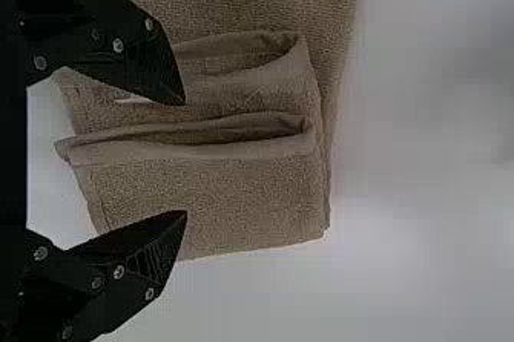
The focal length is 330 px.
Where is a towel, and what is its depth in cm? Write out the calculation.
Position in the image: (218, 158)
Opposite edges: (71, 166), (323, 130)
Apparent span = √((323 - 71)² + (166 - 130)²) = 255 px
Physical span ≈ 18.4 cm
Distance from the camera = focal length × physical span / apparent span = 330 × 18.4 / 255 = 23.8 cm
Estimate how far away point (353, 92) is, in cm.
27.5
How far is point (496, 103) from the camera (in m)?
0.311
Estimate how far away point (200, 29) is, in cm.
22.7
